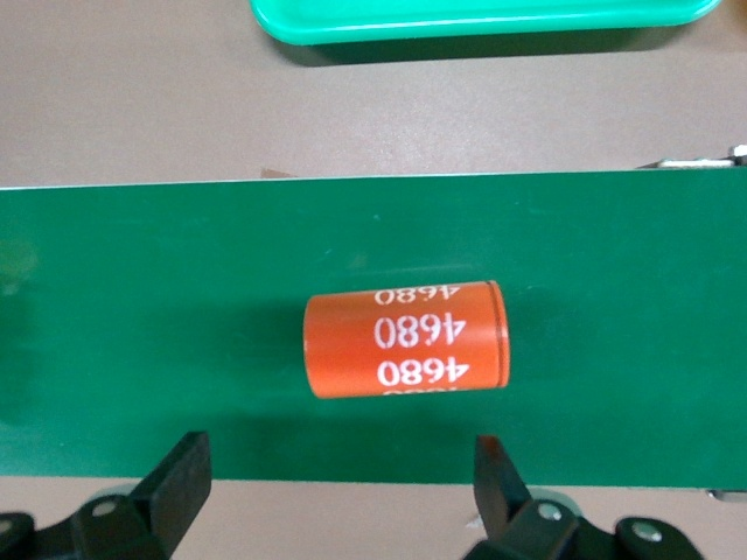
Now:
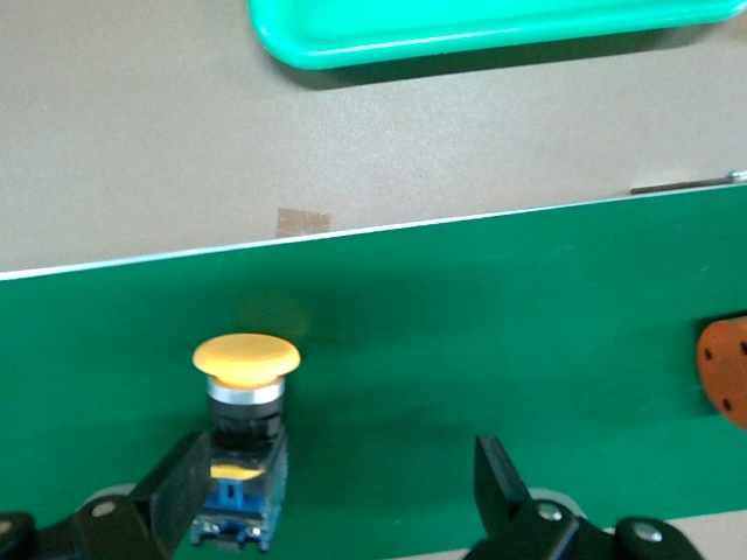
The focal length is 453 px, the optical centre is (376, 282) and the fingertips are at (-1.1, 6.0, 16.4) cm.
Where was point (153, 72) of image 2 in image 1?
[169, 41]
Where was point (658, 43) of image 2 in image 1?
[627, 44]
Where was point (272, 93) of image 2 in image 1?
[267, 67]
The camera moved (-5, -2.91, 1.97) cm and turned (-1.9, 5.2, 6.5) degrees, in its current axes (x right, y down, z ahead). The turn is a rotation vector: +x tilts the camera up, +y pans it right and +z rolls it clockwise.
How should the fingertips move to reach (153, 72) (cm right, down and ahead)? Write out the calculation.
In image 1: (169, 41)
Lens distortion: small
With the camera's turn undone = (169, 41) rotated by (1.9, -5.2, -6.5) degrees = (83, 38)
Shift in x = 83 − 153 = -70 px
Pixels from centre = 83 − 376 = -293 px
Depth = (focal length × move right − pixels from centre × move ahead) / shift = (453 × (-5) − (-293) × 1.97) / (-70) = (-2265 − (-577.21)) / (-70) = -1687.79 / (-70) = 24.1 cm
Right of the camera ≈ -12.1 cm
Down from the camera ≈ -11.2 cm
Offset = (right, down, depth) − fingertips = (-12.1, -11.2, 24.1) − (-1.1, 6.0, 16.4) = (-11.0, -17.2, 7.7) cm
Would closing now pinch that exact spot? no
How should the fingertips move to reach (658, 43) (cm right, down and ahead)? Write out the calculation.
In image 1: (627, 44)
Lens distortion: small
With the camera's turn undone = (627, 44) rotated by (1.9, -5.2, -6.5) degrees = (552, 11)
Shift in x = 552 − 658 = -106 px
Pixels from centre = 552 − 376 = 176 px
Depth = (focal length × move right − pixels from centre × move ahead) / shift = (453 × (-5) − 176 × 1.97) / (-106) = (-2265 − 346.72) / (-106) = -2611.72 / (-106) = 24.6 cm
Right of the camera ≈ 15.5 cm
Down from the camera ≈ -13.1 cm
Offset = (right, down, depth) − fingertips = (15.5, -13.1, 24.6) − (-1.1, 6.0, 16.4) = (16.6, -19.1, 8.2) cm
Would closing now pinch that exact spot? no
